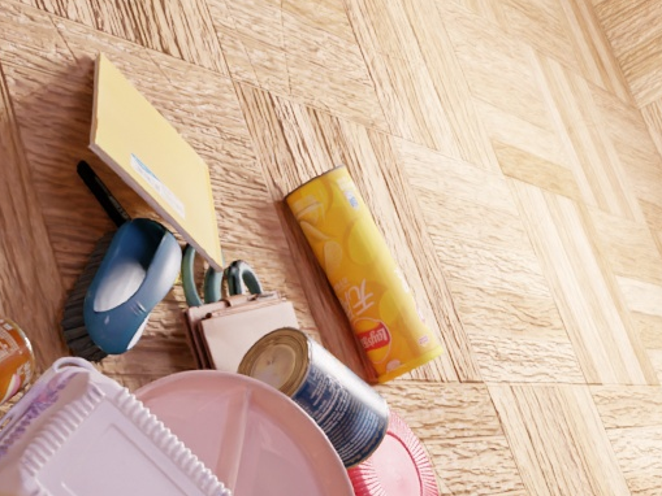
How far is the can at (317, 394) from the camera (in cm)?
93.6
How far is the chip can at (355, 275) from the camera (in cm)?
118.7
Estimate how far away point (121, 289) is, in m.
0.857
